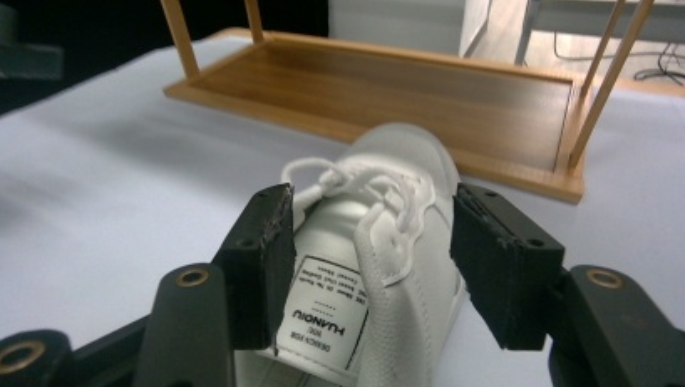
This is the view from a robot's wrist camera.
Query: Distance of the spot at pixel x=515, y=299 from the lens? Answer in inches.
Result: Maybe 2.9 in.
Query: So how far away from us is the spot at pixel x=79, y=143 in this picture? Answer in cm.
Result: The depth is 39.2 cm.
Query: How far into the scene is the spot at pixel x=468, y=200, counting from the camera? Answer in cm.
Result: Approximately 9.4 cm.
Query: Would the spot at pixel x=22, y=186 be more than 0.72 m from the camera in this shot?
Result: No.
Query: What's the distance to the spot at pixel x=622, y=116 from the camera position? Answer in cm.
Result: Roughly 36.4 cm from the viewpoint.
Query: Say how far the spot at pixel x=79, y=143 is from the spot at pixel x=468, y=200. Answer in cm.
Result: About 43.9 cm.
